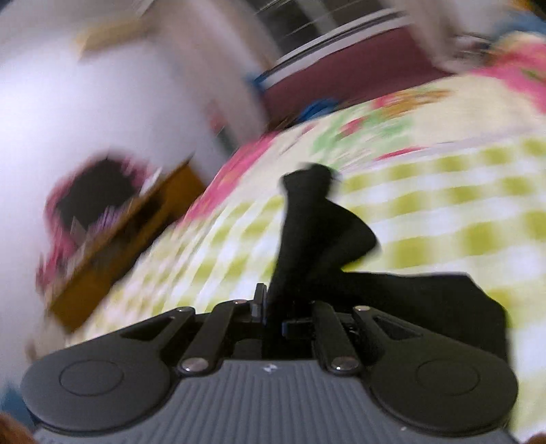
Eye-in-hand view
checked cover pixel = (443, 204)
